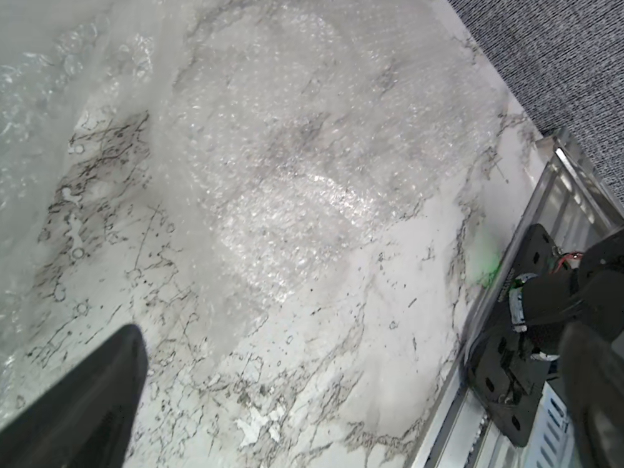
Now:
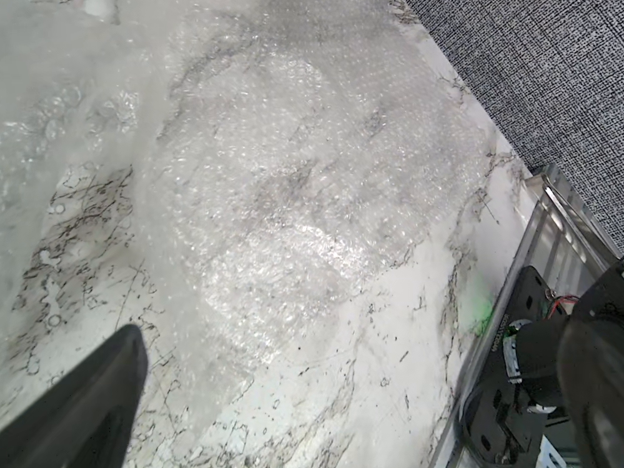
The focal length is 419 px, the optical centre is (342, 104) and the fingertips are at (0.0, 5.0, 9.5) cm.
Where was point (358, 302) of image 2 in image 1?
[369, 250]
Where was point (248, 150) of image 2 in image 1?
[261, 101]
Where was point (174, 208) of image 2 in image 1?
[189, 153]
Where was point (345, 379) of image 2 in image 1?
[355, 321]
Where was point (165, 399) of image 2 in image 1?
[185, 330]
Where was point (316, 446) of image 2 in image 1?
[328, 380]
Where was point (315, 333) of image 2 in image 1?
[326, 276]
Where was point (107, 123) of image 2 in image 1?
[123, 67]
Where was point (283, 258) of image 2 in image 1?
[296, 206]
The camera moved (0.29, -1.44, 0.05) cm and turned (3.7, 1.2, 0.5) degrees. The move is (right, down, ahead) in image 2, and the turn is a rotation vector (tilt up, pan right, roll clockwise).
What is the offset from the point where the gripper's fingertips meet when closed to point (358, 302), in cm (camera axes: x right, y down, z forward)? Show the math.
In image 1: (369, 250)
Lens distortion: small, but non-square pixels can throw off triangulation
Depth by eye ≈ 32.0 cm
Right of the camera ≈ 1.2 cm
Down from the camera ≈ 14.1 cm
From the fingertips = (right, down, depth) - fingertips = (1.2, 14.1, 32.0) - (0.0, 5.0, 9.5) = (1.2, 9.1, 22.5) cm
If I closed now, would that point be between the fingertips? no
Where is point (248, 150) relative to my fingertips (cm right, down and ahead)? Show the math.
In image 1: (261, 101)
Lens distortion: small, but non-square pixels can throw off triangulation
Depth by eye ≈ 32.3 cm
Right of the camera ≈ -7.2 cm
Down from the camera ≈ 3.3 cm
From the fingertips = (right, down, depth) - fingertips = (-7.2, 3.3, 32.3) - (0.0, 5.0, 9.5) = (-7.2, -1.7, 22.8) cm
If I closed now, would that point be between the fingertips? no
